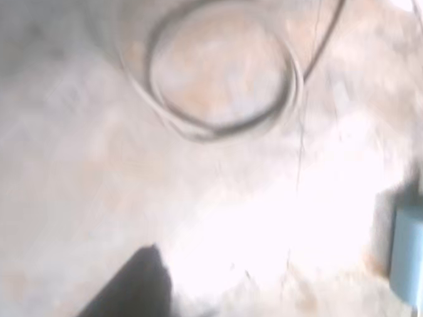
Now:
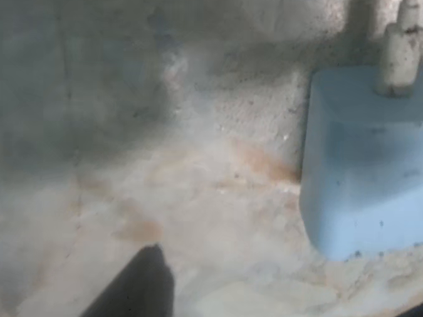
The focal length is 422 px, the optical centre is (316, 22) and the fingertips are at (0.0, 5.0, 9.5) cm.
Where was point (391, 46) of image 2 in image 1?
out of view
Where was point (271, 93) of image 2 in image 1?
[376, 220]
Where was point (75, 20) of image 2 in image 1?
[304, 175]
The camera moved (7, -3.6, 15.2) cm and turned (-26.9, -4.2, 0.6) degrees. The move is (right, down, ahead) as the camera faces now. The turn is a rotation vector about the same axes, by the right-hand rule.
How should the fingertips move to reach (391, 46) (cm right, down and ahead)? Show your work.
Match in image 1: out of view, so can't triangulate
Depth ≈ 11.1 cm
Right of the camera = (x - centre x) × depth / focal length = (391 - 316) × 11.1 / 422 = 2.0 cm
Down from the camera = (y - centre y) × depth / focal length = (46 - 22) × 11.1 / 422 = 0.6 cm
Offset = (right, down, depth) - fingertips = (2.0, 0.6, 11.1) - (0.0, 5.0, 9.5) = (2.0, -4.4, 1.6) cm
If I closed now, would that point be between the fingertips? no
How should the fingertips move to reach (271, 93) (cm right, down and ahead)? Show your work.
Match in image 1: (376, 220)
Lens distortion: small
Corrected for the turn = (376, 220) rotated by (26.9, 4.2, -0.6) degrees = (402, 9)
Disparity in x = 402 - 271 = 131 px
Pixels from centre = 402 - 316 = 86 px
Depth = (focal length × move right - pixels from centre × move ahead) / disparity = (422 × 7 - 86 × 15.2) / 131 = (2954 - 1307.2) / 131 = 1646.8 / 131 = 12.6 cm
Right of the camera = (x - centre x) × depth / focal length = (271 - 316) × 12.6 / 422 = -1.3 cm
Down from the camera = (y - centre y) × depth / focal length = (93 - 22) × 12.6 / 422 = 2.1 cm
Offset = (right, down, depth) - fingertips = (-1.3, 2.1, 12.6) - (0.0, 5.0, 9.5) = (-1.3, -2.9, 3.1) cm
If I closed now, would that point be between the fingertips? no
